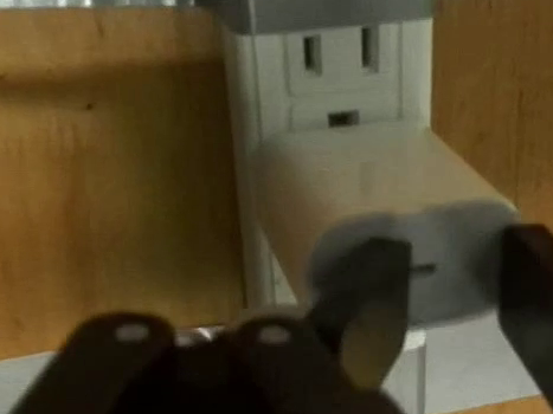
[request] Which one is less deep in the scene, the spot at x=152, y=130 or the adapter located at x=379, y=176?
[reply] The adapter located at x=379, y=176
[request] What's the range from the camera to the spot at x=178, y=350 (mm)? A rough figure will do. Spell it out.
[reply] One hundred twenty-five millimetres
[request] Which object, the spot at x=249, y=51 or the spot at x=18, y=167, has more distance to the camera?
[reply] The spot at x=18, y=167
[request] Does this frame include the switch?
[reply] No
